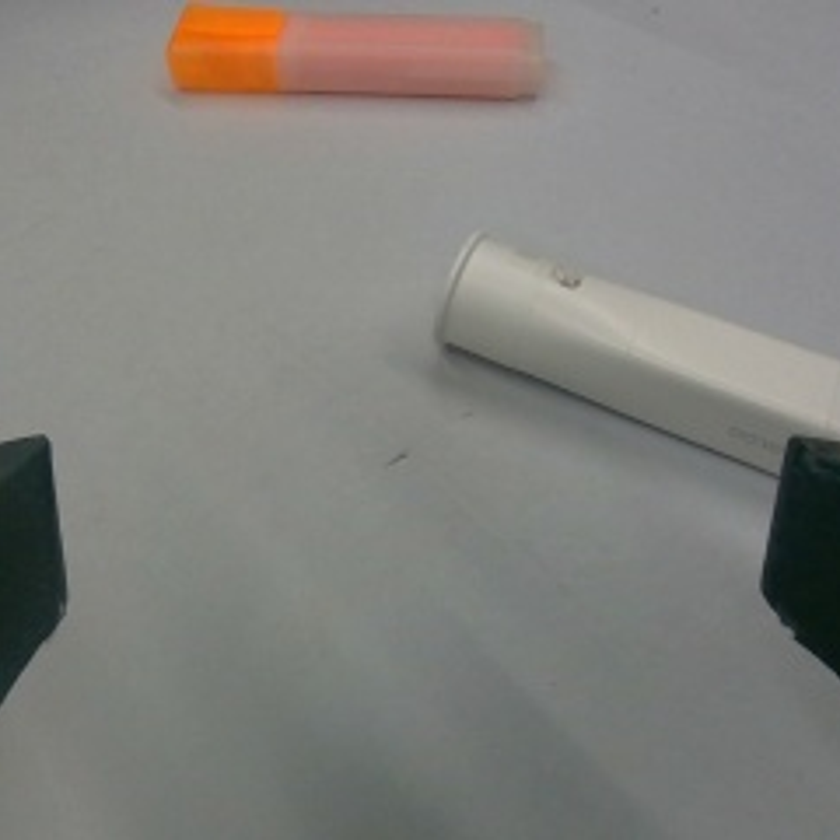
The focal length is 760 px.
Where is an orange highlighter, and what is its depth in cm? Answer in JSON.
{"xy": [358, 50], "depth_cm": 22.7}
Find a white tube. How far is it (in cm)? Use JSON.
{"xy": [663, 355], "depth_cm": 14.7}
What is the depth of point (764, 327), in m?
0.177
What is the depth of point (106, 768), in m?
0.130
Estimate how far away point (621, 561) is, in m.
0.146
